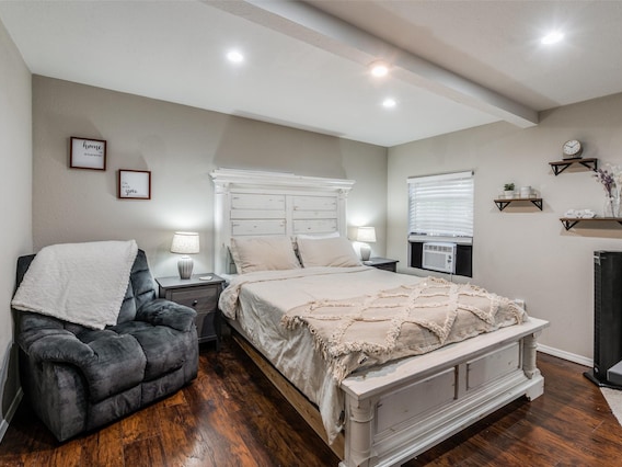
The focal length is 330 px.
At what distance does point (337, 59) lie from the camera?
2335 millimetres

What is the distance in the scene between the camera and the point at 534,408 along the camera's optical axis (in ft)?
7.52

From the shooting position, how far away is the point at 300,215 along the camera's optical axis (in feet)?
13.6

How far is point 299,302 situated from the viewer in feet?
7.74

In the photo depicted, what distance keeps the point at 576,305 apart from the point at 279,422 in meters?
2.95

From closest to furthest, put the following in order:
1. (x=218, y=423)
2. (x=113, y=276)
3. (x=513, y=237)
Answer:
(x=218, y=423), (x=113, y=276), (x=513, y=237)

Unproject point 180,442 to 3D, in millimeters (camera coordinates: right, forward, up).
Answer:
(-758, 1870, -1206)

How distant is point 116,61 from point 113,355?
2.08m

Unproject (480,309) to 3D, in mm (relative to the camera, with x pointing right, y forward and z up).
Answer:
(1134, 2216, -511)

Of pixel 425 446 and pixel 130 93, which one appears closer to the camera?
pixel 425 446

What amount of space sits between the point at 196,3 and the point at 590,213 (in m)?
3.46

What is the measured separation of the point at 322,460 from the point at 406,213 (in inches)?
142

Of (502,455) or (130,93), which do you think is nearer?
(502,455)

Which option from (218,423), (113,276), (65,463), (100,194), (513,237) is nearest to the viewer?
(65,463)

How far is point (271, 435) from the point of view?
1.94 metres

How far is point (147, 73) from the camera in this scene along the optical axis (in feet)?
8.52

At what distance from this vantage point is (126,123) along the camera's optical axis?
3042 millimetres

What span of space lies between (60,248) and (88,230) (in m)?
0.50

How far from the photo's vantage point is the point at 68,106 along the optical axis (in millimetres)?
2769

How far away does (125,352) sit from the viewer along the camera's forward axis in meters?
2.02

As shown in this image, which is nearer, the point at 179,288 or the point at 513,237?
the point at 179,288

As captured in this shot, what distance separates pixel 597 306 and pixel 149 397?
11.6 feet

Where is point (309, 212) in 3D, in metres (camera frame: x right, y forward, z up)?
(-0.03, 4.22, 0.28)
